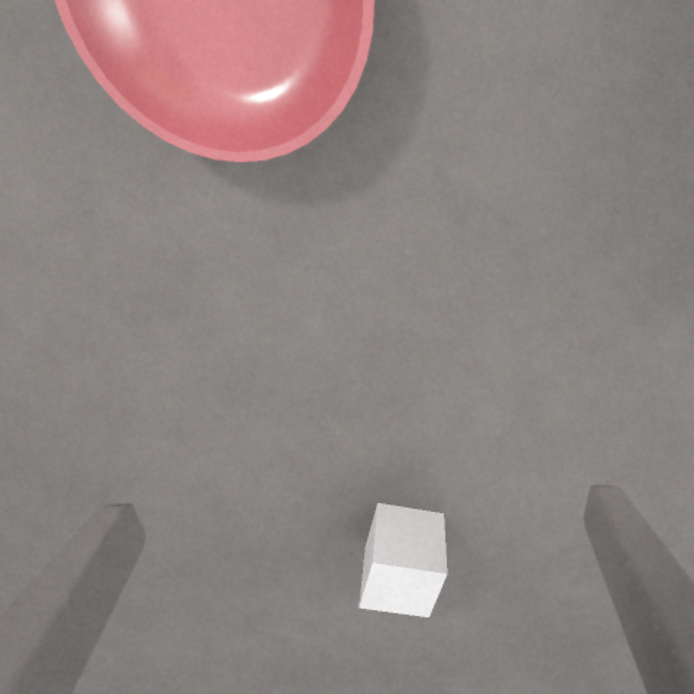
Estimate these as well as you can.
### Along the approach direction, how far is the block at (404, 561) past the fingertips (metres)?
approx. 0.081 m

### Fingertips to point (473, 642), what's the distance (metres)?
approx. 0.285 m

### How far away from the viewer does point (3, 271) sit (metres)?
approx. 0.199 m

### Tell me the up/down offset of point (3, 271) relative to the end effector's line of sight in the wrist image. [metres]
0.004 m up

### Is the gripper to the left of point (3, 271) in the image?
no

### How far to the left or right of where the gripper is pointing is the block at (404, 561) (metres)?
0.006 m right

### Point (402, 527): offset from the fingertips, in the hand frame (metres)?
0.006 m right; 0.129 m down; 0.101 m forward

